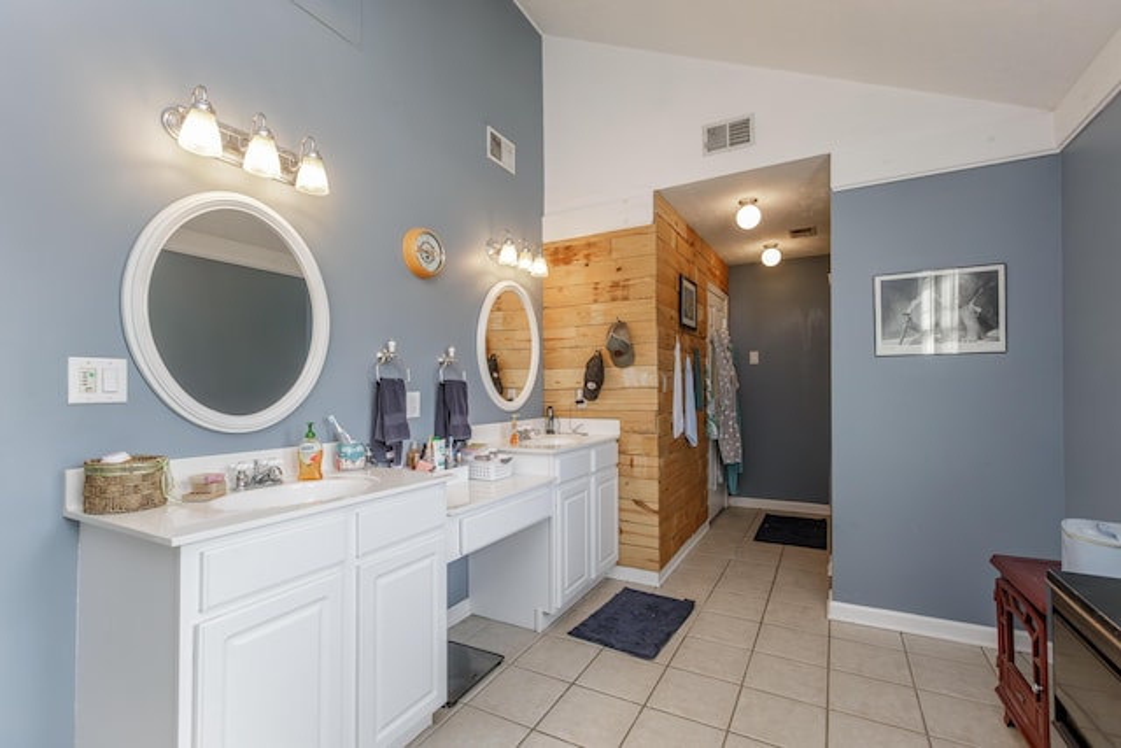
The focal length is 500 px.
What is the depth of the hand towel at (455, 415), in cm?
257.0
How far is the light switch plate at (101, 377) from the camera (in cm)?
141.0
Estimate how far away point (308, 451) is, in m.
1.842
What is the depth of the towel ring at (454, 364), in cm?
263.5
